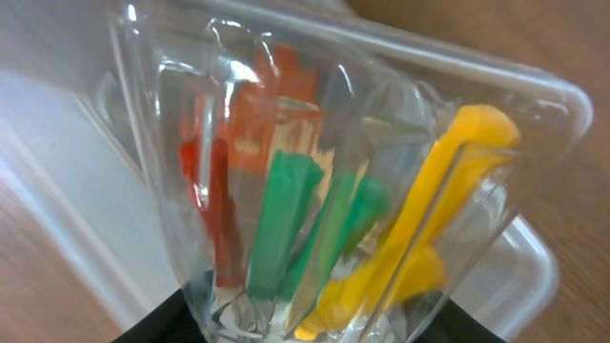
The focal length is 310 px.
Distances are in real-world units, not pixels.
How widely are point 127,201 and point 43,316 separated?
0.377ft

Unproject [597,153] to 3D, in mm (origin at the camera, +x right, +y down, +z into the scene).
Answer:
(247, -14, 257)

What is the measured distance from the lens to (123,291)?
252 mm

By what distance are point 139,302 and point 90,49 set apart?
21.9 cm

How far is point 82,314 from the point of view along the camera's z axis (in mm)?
251

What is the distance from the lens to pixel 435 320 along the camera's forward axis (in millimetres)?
64

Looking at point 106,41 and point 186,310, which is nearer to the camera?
point 186,310

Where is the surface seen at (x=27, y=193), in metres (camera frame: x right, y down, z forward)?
(-0.231, 0.020, 0.257)

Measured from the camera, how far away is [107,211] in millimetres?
256

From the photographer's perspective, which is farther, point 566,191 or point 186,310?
point 566,191

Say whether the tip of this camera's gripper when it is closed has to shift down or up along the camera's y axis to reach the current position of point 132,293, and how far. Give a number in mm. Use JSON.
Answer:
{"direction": "down", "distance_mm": 66}

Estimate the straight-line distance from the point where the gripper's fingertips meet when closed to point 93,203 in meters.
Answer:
0.237

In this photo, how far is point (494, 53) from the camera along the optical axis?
26.3cm

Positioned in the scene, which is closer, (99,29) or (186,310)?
(186,310)

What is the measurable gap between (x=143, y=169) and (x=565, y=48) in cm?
37.5

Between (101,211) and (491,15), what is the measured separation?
37.2cm

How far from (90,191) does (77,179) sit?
1.5 centimetres

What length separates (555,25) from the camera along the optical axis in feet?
0.868

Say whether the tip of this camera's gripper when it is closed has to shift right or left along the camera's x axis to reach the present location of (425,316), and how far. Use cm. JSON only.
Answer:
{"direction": "right", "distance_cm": 2.8}

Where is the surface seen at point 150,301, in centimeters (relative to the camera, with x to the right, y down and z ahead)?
(-12.4, 10.7, 25.1)

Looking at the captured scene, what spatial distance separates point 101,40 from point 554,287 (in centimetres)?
43.3

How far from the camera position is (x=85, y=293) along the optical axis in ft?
0.826

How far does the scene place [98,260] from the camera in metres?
0.253

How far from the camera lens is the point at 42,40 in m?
0.265

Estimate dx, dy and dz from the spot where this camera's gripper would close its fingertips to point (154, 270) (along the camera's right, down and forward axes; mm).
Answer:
(-121, 47, 158)
